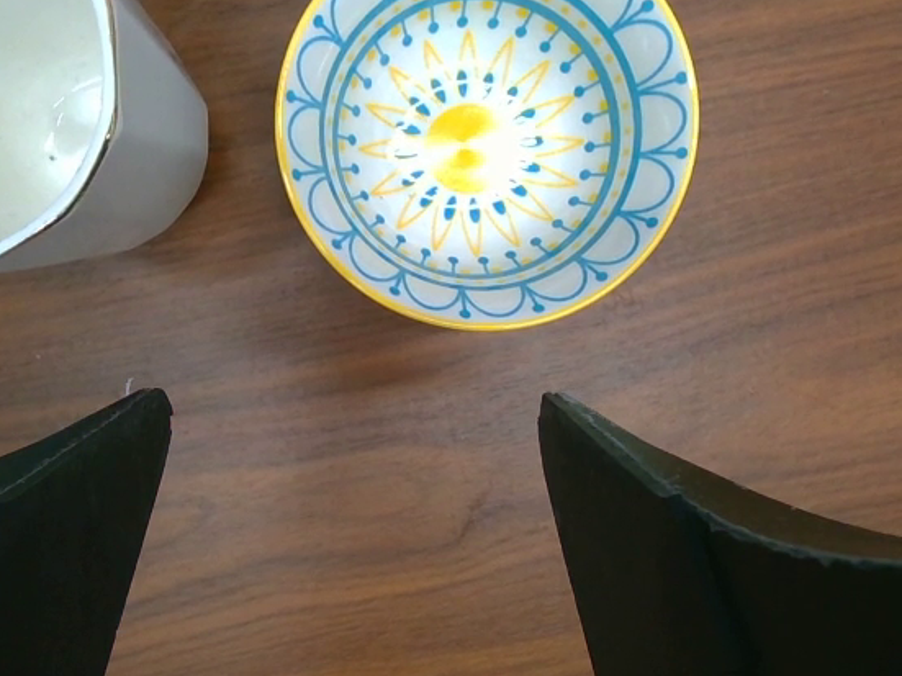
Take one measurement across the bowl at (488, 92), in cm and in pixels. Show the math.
Actual span ≈ 12.1 cm
Edge pixels: (275, 118), (698, 118)
Apparent span = 698 − 275 = 423 px
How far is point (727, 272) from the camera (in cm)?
24.3
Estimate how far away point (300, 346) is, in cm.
24.3
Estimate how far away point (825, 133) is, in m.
0.24
